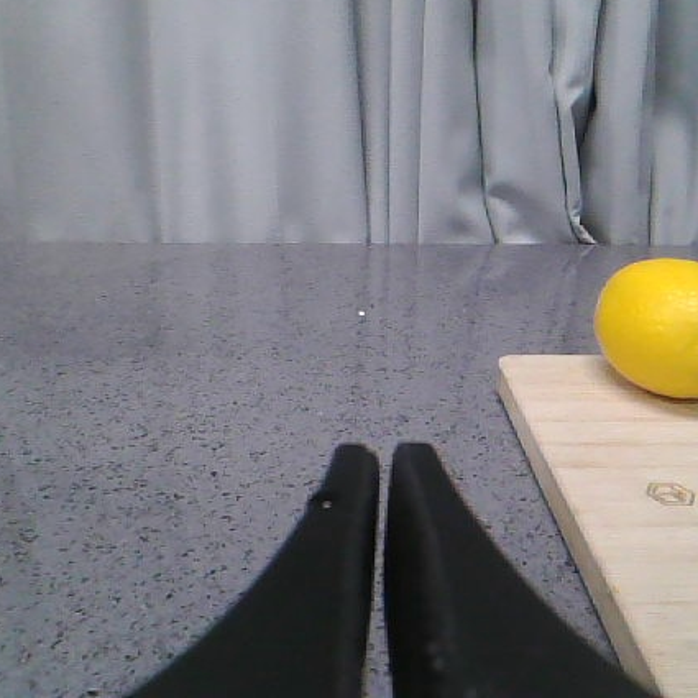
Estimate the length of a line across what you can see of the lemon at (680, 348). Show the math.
True size ≈ 6.5 cm
Edges: (680, 260), (680, 398)
Size in pixels = 398 - 260 = 138 px
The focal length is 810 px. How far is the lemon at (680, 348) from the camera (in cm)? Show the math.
Depth = focal length * true size / size in pixels = 810 * 6.5 / 138 = 38.2 cm
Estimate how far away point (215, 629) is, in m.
0.07
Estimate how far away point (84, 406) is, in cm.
40.9
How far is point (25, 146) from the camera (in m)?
0.70
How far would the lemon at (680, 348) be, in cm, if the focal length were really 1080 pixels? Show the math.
Depth = focal length * true size / size in pixels = 1080 * 6.5 / 138 = 50.9 cm
